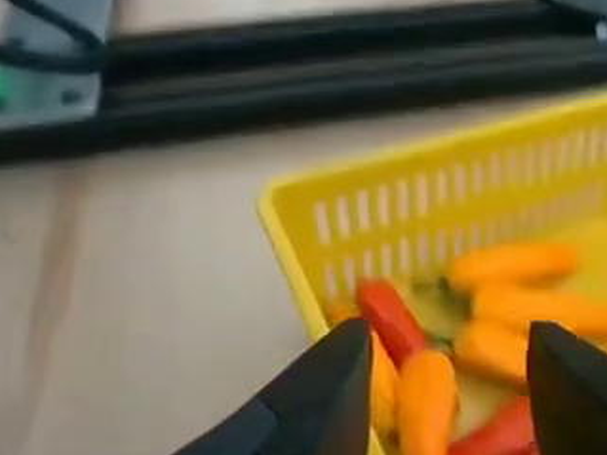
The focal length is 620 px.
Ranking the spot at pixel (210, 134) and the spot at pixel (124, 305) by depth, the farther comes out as the spot at pixel (210, 134).
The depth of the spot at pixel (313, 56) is 12.7 inches.
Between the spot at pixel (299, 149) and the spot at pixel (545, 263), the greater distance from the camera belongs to the spot at pixel (299, 149).
